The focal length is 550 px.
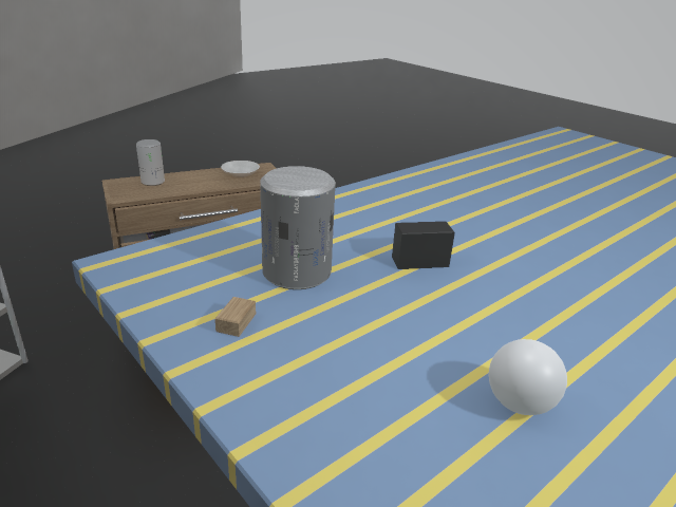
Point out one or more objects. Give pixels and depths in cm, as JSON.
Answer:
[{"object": "block", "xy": [236, 316], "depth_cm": 48.8}, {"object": "ball", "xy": [527, 377], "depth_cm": 39.1}, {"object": "box", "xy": [423, 245], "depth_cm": 59.7}, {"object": "can", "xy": [297, 226], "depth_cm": 52.2}]

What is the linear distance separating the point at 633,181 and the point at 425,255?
501 millimetres

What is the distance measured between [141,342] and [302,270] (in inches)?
6.51

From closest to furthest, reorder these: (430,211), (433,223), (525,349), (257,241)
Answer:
1. (525,349)
2. (433,223)
3. (257,241)
4. (430,211)

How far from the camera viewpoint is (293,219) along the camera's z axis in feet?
1.701

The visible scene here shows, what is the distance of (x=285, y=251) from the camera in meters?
0.537

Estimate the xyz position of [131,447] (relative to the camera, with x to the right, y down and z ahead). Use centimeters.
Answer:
(-49.8, 46.8, 131.5)

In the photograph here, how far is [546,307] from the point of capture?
554 mm

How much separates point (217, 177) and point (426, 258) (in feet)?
3.889

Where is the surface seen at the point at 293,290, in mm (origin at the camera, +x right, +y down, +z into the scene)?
(-46, 38, 560)

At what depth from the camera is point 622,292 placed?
588 mm

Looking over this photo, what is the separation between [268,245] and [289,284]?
0.149 ft

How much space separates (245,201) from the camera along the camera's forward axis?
5.306 ft

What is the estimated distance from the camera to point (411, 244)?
0.594 metres

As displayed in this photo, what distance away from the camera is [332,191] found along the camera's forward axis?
52.9 centimetres

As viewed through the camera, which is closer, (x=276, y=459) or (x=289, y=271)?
(x=276, y=459)

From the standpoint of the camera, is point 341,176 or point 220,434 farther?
point 341,176

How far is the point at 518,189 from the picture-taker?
83.9cm
